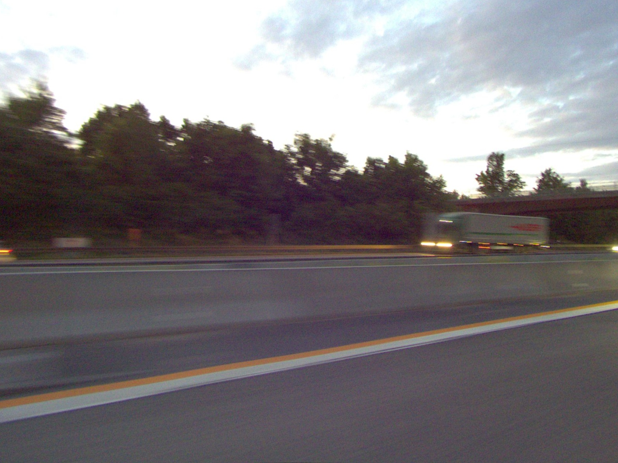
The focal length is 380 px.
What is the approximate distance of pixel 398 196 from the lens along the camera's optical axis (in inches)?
1976

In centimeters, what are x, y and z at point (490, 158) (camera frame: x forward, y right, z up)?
(7679, 3594, 1410)

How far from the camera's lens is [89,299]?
4.80m

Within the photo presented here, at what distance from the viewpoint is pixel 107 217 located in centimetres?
3139

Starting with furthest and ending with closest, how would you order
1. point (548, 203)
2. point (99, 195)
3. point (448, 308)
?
point (548, 203)
point (99, 195)
point (448, 308)

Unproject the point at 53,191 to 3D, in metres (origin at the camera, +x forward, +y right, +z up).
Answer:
(27.91, -18.99, 2.85)

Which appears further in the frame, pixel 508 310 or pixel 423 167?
pixel 423 167

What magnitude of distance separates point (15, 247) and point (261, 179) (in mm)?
23481

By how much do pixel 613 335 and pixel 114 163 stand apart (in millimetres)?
39895

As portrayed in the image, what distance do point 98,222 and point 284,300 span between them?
1190 inches

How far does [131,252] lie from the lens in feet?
98.7

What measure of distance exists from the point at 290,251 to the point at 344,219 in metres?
8.10

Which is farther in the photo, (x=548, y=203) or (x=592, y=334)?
(x=548, y=203)

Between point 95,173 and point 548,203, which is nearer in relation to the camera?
point 95,173

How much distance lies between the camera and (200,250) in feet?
96.1

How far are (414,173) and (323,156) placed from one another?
14.2 m

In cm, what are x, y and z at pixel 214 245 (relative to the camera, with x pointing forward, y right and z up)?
(3434, -854, -124)

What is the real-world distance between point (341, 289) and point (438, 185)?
2123 inches

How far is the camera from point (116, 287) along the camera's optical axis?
4989 mm

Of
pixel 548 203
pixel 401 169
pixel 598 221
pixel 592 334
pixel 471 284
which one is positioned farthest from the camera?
pixel 598 221

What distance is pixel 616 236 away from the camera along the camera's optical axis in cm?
7340

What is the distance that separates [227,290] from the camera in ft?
18.7

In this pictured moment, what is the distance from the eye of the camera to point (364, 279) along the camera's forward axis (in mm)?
6985
